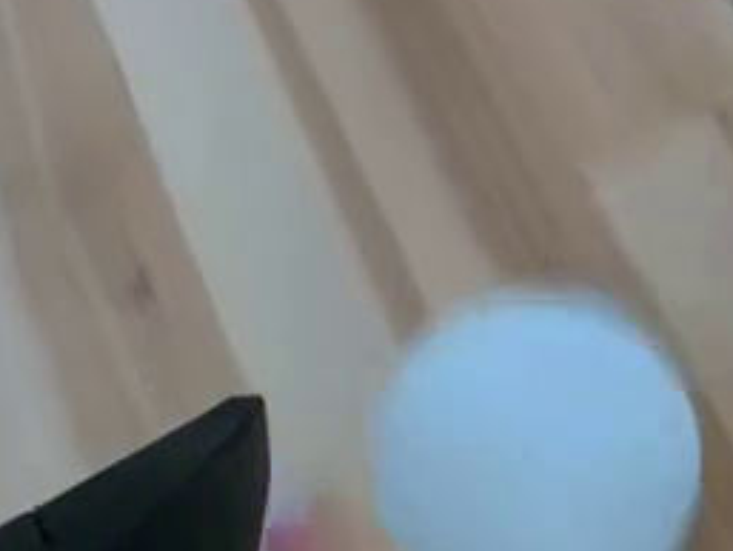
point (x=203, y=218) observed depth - 21.3cm.
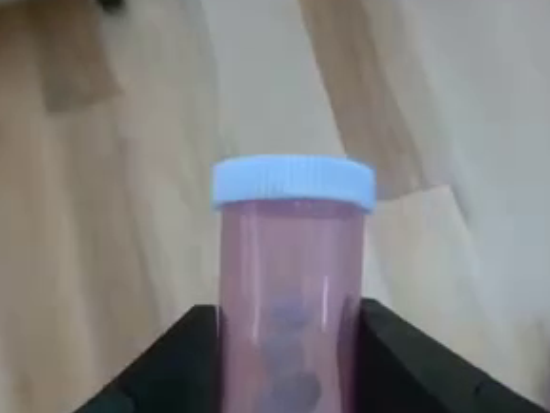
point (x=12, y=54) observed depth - 30.1cm.
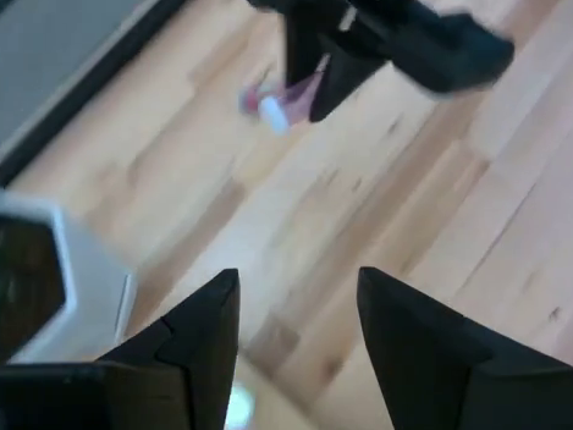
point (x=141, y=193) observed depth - 42.2cm.
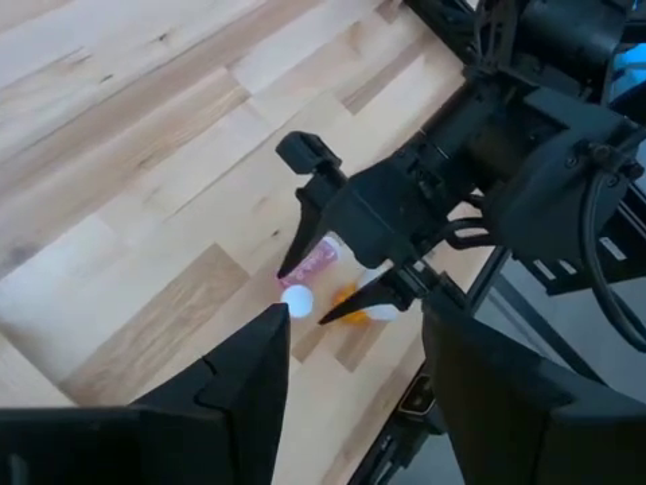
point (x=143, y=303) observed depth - 35.7cm.
